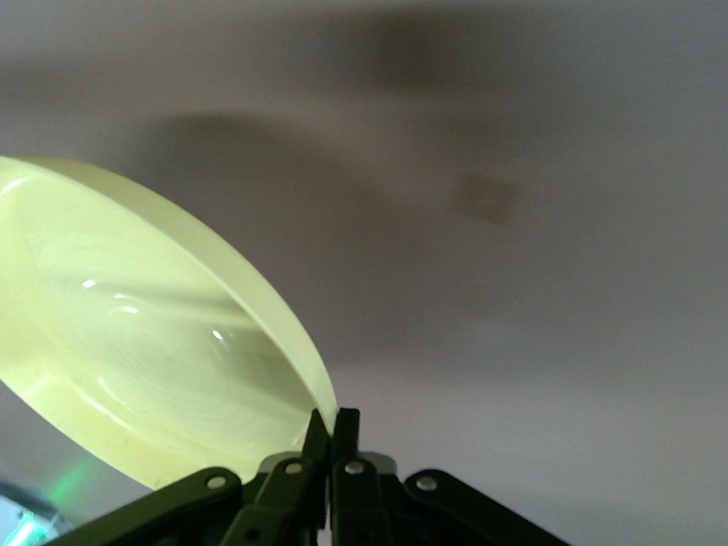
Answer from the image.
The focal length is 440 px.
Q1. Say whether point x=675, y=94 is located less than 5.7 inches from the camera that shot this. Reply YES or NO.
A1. NO.

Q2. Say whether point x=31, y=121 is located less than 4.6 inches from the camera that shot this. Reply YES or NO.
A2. NO.

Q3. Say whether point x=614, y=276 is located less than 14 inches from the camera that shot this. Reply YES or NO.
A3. YES.

